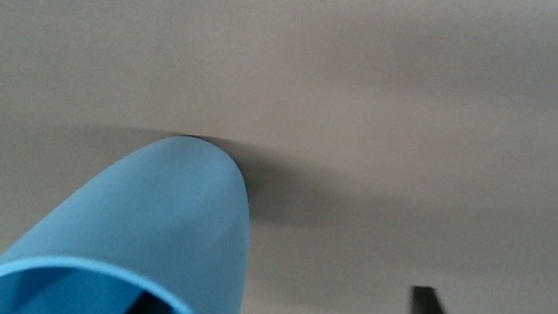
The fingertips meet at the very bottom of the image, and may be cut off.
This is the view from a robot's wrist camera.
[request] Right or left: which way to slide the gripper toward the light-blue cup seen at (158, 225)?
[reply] Left.
